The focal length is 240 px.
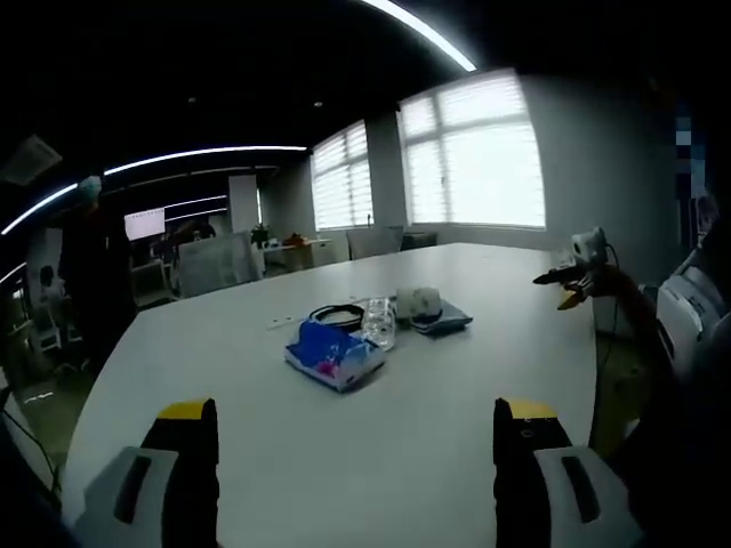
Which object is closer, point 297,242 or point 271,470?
point 271,470

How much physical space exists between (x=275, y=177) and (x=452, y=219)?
5166mm

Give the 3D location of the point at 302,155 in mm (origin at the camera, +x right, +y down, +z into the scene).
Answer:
(-1303, -2972, 4667)

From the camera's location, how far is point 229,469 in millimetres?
162

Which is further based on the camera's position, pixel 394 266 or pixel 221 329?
pixel 394 266

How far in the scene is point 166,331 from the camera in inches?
19.79

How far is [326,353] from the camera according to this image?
0.307 m

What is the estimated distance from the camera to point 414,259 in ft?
3.928

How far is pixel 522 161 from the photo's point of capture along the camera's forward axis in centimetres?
166.4

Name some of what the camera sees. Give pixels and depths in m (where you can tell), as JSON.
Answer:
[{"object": "clear glass", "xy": [379, 323]}, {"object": "white cup", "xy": [425, 303], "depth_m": 0.439}, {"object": "black cable coil", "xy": [339, 312]}, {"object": "blue tissue pack", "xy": [331, 354], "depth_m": 0.301}, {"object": "dark-clothed person", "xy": [94, 274]}]

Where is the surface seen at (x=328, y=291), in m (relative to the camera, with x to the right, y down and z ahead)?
(-0.101, 0.007, 0.750)

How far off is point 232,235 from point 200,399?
123.4 centimetres

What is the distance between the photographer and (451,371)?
30.8 cm

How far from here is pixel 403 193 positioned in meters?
2.829

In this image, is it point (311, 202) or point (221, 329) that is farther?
point (311, 202)

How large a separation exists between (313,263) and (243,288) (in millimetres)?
2552

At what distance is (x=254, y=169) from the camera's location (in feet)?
16.393

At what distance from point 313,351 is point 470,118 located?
279.8cm
